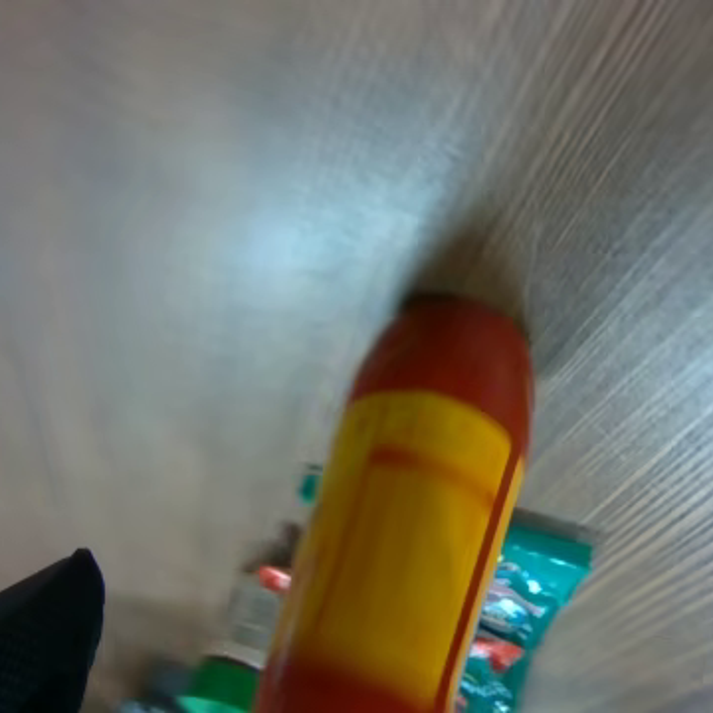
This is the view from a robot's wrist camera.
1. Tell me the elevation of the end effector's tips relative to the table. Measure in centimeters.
~12.3 centimetres
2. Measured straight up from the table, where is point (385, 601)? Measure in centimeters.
~10.1 centimetres
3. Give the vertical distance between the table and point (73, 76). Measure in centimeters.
~0.0 centimetres
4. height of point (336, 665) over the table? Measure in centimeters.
~11.7 centimetres
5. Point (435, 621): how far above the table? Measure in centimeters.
~10.0 centimetres
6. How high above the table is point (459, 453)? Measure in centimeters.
~5.9 centimetres
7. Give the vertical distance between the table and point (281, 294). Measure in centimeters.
~0.0 centimetres
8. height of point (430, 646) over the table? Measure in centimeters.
~10.6 centimetres
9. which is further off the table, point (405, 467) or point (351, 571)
point (351, 571)
